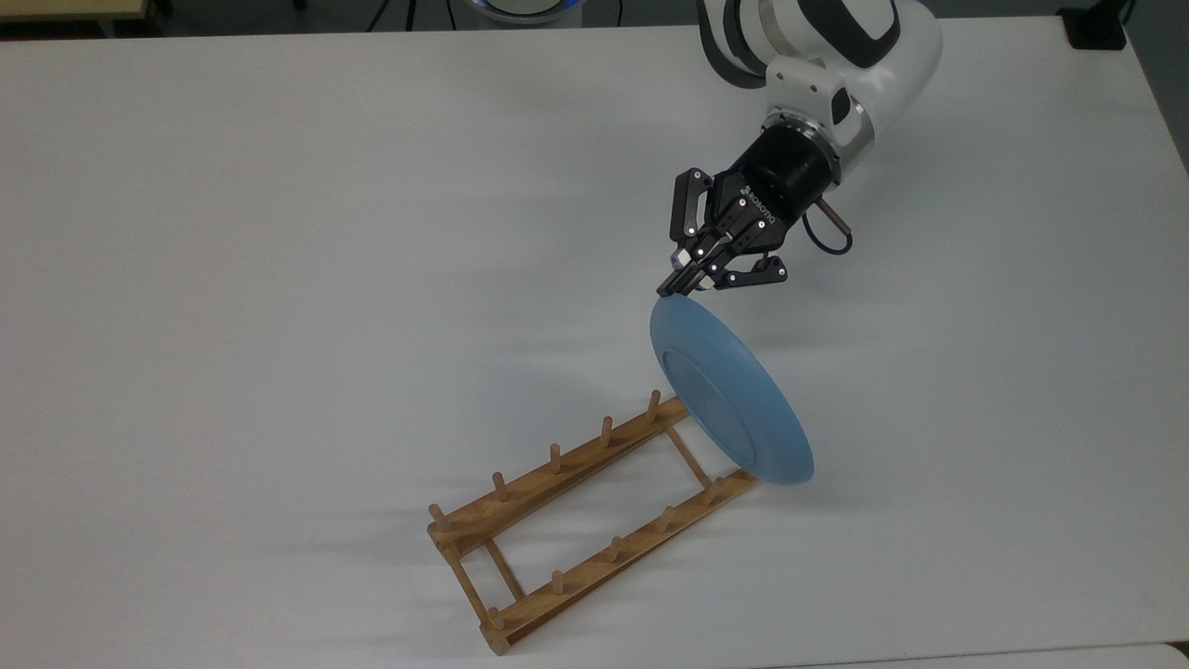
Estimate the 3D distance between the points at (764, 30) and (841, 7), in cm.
7.1
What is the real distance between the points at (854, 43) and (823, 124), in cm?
7.6
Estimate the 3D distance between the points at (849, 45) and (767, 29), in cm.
7.3
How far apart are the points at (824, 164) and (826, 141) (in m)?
0.023
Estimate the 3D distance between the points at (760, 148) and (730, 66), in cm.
13.6
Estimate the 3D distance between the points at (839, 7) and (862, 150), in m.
0.122
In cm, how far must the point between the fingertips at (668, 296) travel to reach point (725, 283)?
5.1
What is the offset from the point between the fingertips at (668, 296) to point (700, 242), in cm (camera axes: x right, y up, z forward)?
2.7, 4.6, -0.1
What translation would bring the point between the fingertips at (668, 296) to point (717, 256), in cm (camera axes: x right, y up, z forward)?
4.1, 3.4, 0.3
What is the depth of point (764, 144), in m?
0.706
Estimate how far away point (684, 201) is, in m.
0.689
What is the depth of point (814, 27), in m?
0.693
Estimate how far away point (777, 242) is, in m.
0.712
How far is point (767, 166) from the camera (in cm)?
69.0
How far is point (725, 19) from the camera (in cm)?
77.4
